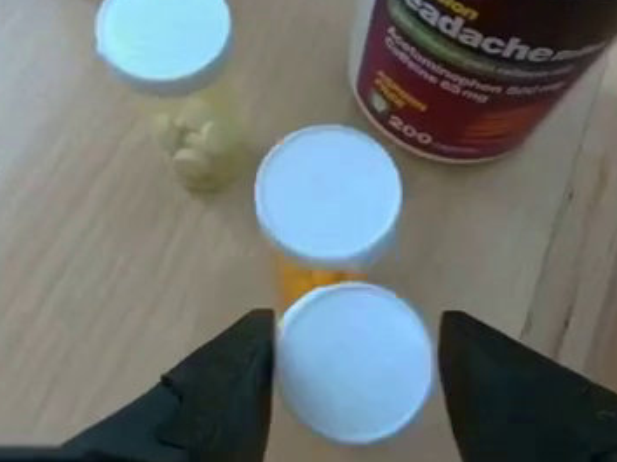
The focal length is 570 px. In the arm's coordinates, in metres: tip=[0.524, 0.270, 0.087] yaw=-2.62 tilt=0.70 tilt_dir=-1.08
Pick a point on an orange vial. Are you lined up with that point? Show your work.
Orange vial: at (330, 180)
Where the gripper would land if lowered vertically: (367, 338)
Offset right in the image ≈ -0.009 m
Offset up in the image ≈ 0.023 m
Image right, in the arm's axes = (cos(yaw), sin(yaw)) = (cos(-2.62), sin(-2.62)) = (-0.867, -0.498)
Image up, in the arm's axes = (-sin(yaw), cos(yaw)) = (0.498, -0.867)
Move = offset right × image right + offset up × image up = -0.009 × (-0.867, -0.498) + 0.023 × (0.498, -0.867) = (0.019, -0.015) m
New position = tip + move = (0.524, 0.270) + (0.019, -0.015) = (0.543, 0.255) m
Length of the move = √(0.019² + (-0.015)²) = 0.024 m
Lined up (within 0.02 m)? 0.024 ≥ 0.02, so no
